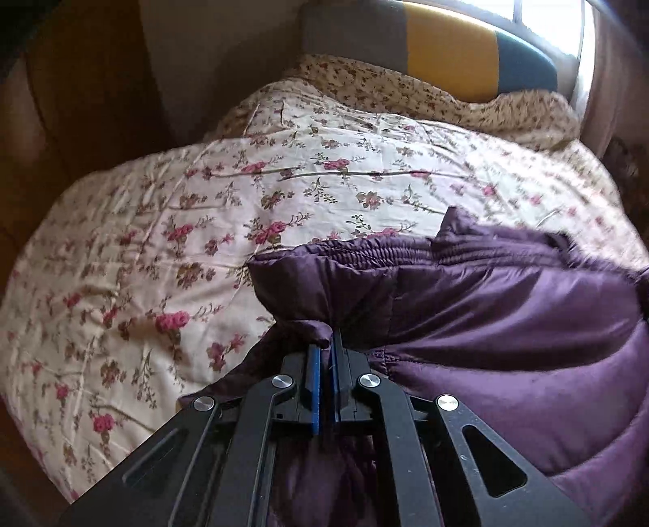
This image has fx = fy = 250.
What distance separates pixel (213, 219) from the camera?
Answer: 231 mm
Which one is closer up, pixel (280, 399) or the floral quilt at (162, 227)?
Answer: pixel (280, 399)
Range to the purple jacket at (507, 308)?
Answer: 128 mm
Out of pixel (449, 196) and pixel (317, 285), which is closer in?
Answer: pixel (317, 285)
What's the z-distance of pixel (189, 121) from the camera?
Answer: 1115 mm
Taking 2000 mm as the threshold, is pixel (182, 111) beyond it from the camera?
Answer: no
